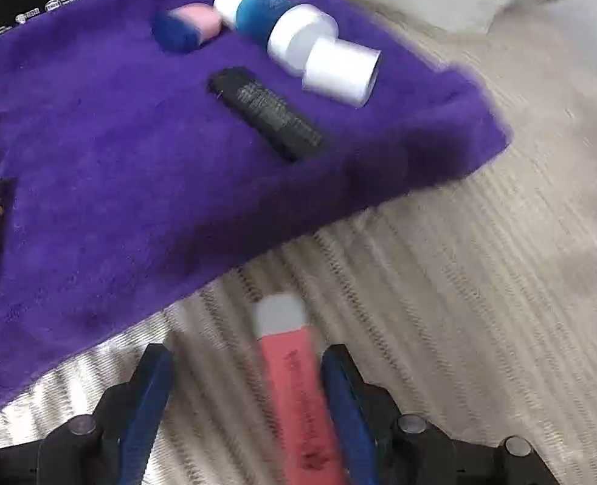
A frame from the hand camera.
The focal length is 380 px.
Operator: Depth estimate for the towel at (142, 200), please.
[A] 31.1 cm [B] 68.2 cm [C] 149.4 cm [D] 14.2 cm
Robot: D
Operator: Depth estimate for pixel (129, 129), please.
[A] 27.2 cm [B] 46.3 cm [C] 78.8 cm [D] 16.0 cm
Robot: D
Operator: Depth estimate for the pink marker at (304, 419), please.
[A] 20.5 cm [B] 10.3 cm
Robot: B
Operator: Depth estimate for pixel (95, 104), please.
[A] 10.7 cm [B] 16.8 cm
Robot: B
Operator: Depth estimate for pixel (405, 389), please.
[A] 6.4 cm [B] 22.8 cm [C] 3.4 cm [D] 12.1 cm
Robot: D
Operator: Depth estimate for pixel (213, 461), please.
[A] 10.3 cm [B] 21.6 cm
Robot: A
